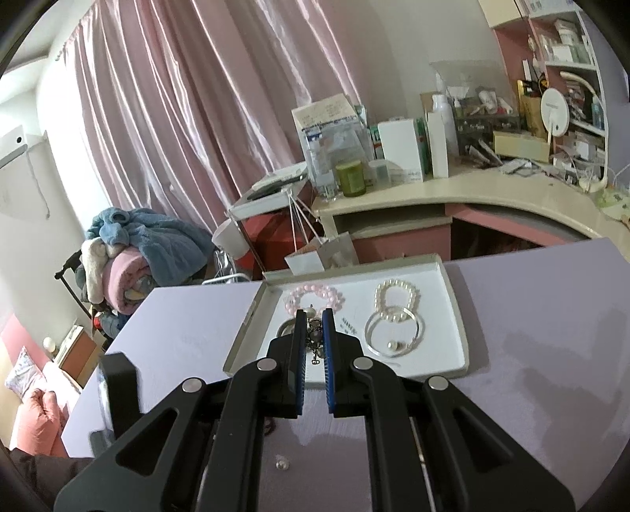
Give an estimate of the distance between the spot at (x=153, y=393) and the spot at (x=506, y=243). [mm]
1138 millimeters
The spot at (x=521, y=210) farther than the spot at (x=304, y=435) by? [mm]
254 millimeters
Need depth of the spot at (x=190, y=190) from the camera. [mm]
1078 millimeters
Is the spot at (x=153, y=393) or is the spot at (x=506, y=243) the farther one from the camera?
the spot at (x=506, y=243)
